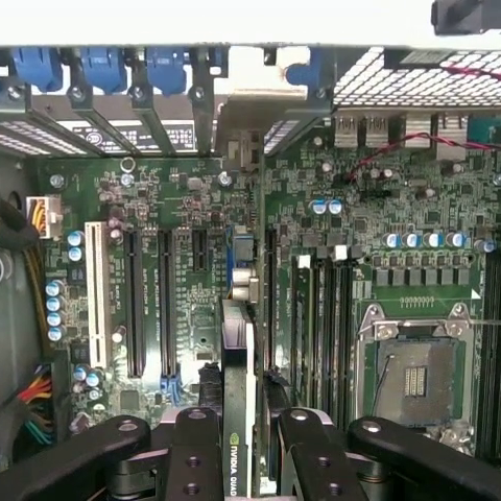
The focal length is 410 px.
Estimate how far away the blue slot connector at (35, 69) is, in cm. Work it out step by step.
Physical span ≈ 1.3 cm
Edges: (16, 69), (62, 69)
Span in the image = 62 - 16 = 46 px
Depth = focal length · physical span / span in the image = 410 · 1.3 / 46 = 11.6 cm
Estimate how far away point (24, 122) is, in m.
0.15
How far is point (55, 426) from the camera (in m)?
0.23
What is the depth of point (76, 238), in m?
0.24
